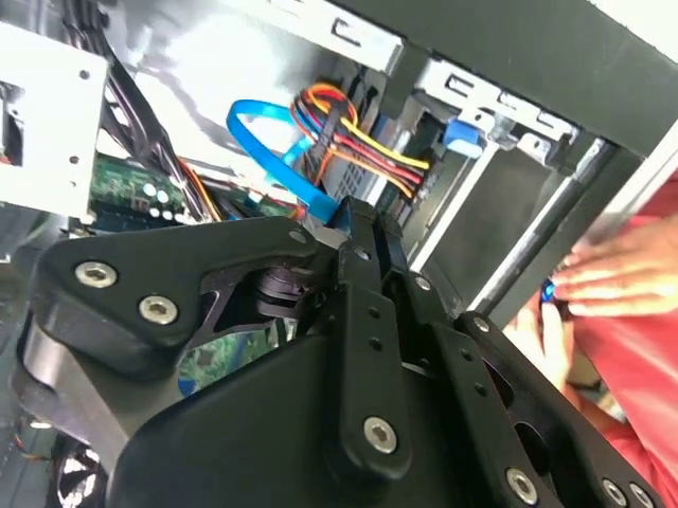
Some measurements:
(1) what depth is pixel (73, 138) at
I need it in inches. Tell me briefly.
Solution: The range from the camera to pixel (73, 138) is 5.6 inches.
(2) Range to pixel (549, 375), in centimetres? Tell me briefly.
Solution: The camera is separated from pixel (549, 375) by 49.2 centimetres.
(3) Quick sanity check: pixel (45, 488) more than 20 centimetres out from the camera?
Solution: Yes.
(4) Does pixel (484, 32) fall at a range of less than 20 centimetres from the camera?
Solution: Yes.
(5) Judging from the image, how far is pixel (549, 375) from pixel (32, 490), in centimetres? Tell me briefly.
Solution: The Euclidean distance from pixel (549, 375) to pixel (32, 490) measures 51.6 centimetres.
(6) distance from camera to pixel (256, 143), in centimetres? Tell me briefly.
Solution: Along the camera's viewing axis, pixel (256, 143) is 16.1 centimetres out.
